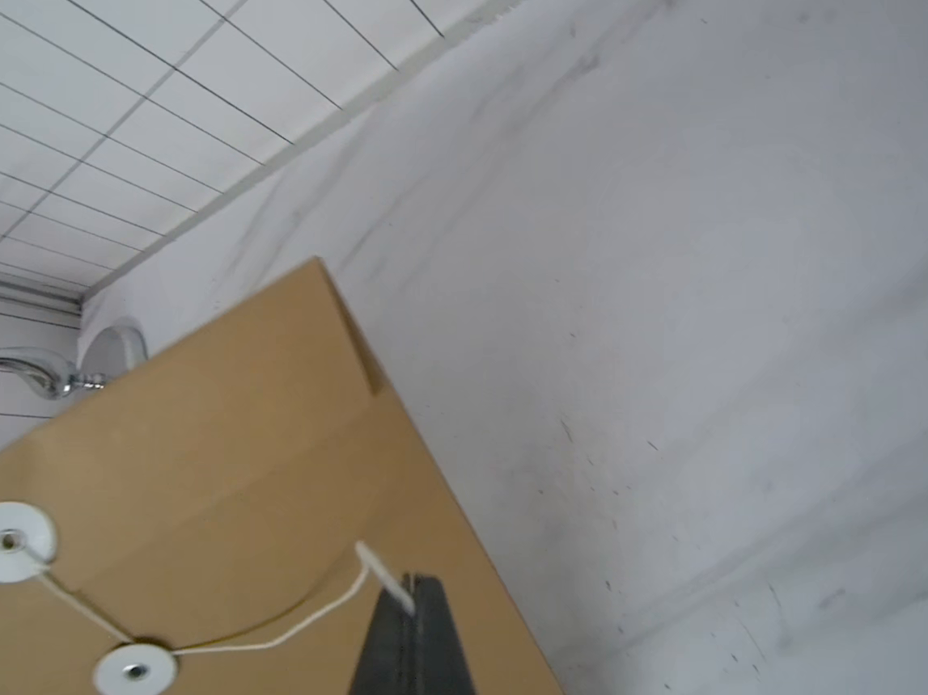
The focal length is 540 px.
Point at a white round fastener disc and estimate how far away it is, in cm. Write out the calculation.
Position in the image: (7, 536)
Edge pixels: (2, 502), (11, 582)
Span in the image = √((11 − 2)² + (582 − 502)²) = 81 px
Physical span ≈ 2.5 cm
Distance = focal length × physical span ÷ span in the image = 540 × 2.5 ÷ 81 = 16.7 cm
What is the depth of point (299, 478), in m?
0.170
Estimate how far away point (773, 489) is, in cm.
28.4
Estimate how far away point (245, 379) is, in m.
0.162
